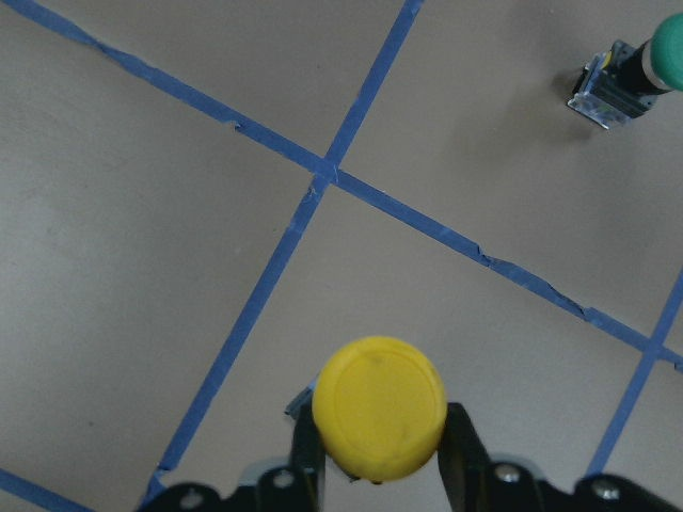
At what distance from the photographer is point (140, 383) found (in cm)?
28.6

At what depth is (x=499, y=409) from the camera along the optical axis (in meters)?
0.308

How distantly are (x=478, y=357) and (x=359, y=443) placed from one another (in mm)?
188

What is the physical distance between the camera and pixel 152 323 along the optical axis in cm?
28.6

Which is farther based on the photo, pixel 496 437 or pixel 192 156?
pixel 496 437

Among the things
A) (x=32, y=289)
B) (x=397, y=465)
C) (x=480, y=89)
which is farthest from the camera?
(x=480, y=89)

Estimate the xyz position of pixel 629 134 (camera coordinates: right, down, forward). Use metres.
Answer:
(0.181, -0.077, 0.314)

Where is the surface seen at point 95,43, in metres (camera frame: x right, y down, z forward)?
(-0.140, -0.121, 0.280)

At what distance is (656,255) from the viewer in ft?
1.040

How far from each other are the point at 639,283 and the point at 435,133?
0.162 m

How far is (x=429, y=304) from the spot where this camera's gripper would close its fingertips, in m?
0.150

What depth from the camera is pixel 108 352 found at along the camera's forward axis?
0.283 metres

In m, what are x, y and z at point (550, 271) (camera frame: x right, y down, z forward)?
(0.129, 0.010, 0.310)

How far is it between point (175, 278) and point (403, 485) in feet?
0.607

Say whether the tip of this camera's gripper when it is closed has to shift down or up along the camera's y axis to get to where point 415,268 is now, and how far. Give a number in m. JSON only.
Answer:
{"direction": "up", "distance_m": 0.050}

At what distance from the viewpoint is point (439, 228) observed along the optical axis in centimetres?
30.2

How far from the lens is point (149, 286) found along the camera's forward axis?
0.936 ft

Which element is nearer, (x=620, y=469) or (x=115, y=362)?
(x=115, y=362)

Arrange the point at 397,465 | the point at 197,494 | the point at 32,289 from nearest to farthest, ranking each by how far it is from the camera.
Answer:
the point at 197,494, the point at 397,465, the point at 32,289

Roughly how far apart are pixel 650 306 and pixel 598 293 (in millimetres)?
37

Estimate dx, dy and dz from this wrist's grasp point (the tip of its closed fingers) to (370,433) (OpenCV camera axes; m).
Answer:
(-0.004, -0.009, -0.023)

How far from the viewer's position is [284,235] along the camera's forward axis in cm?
29.3

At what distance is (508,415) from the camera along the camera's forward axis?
309 mm

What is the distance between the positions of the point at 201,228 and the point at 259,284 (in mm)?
47

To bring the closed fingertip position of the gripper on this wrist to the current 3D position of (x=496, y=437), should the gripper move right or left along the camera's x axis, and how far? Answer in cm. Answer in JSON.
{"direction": "right", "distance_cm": 8.3}

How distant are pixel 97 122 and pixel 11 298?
0.362 feet

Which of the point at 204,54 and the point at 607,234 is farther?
the point at 607,234
